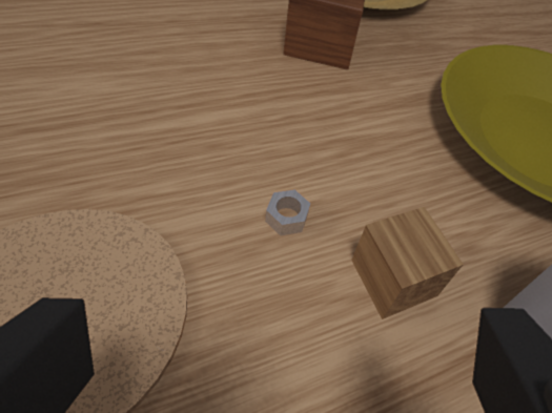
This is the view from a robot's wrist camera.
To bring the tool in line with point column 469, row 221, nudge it right.
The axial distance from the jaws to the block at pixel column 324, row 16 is 9 inches.
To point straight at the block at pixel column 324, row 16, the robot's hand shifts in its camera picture up.
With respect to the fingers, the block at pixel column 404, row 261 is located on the right.
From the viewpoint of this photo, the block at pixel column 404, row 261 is 7 inches away.
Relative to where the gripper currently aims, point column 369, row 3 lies 1 inch right and 4 inches up.
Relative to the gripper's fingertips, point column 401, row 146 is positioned 2 inches right, 0 inches up and 7 inches forward.
